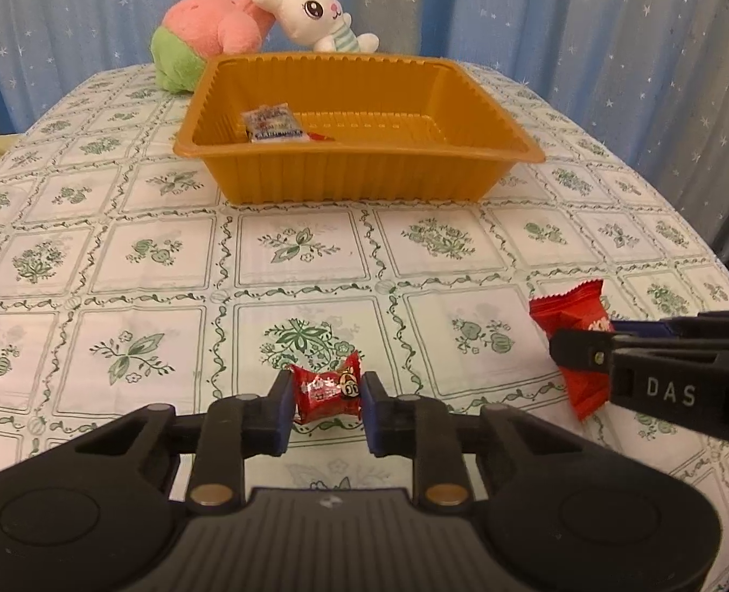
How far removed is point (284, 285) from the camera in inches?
9.39

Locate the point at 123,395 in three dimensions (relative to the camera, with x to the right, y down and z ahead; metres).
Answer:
(-0.120, 0.051, 0.172)

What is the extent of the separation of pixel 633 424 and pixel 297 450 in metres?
0.194

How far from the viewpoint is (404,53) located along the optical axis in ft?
2.180

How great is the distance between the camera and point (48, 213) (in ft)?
0.844

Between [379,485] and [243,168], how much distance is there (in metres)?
0.209

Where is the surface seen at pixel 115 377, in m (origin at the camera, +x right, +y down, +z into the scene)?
(-0.129, 0.044, 0.178)

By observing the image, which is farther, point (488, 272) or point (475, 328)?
point (488, 272)

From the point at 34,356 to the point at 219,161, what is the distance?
0.172 metres

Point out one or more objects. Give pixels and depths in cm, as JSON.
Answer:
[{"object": "pink star", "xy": [228, 22], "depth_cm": 36.7}, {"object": "orange tray", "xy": [341, 173], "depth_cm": 27.2}, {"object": "floral tablecloth", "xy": [287, 249], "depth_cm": 26.0}, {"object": "white snack pack", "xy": [272, 123], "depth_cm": 28.1}, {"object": "small red candy", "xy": [326, 392], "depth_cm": 14.5}, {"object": "white rabbit", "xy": [323, 14], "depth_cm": 42.6}]

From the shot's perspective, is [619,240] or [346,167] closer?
[346,167]

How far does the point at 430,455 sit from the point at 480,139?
0.329m

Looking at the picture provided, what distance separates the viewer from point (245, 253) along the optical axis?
0.830 feet

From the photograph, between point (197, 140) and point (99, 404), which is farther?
point (197, 140)

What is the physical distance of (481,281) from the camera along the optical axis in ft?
0.852

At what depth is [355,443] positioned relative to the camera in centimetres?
17.7

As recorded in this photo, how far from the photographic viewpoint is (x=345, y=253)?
26.3 cm

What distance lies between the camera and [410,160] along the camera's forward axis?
0.266 m
